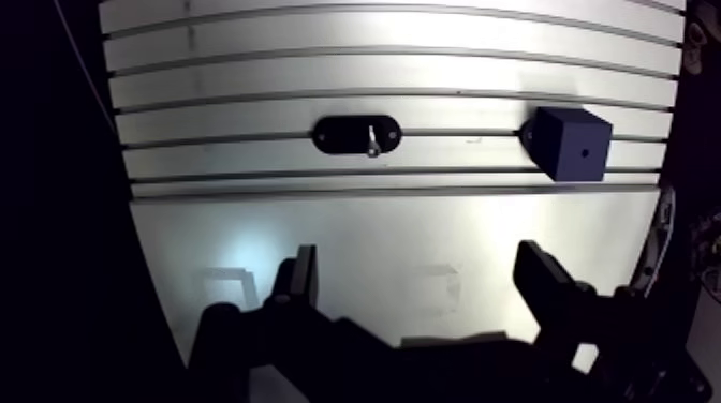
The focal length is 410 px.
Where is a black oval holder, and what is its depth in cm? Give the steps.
Position in the image: (355, 135)
Endpoints: (310, 135), (401, 135)
Size in the image = 401 - 310 = 91 px
Physical size ≈ 10.7 cm
Distance from the camera = focal length × physical size / size in the image = 410 × 10.7 / 91 = 48.2 cm
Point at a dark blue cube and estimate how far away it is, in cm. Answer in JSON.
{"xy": [572, 145], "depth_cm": 42.0}
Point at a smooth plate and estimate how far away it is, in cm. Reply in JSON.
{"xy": [408, 247], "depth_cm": 55.1}
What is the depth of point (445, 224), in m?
0.537
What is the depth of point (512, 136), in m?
0.492
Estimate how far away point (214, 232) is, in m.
0.534
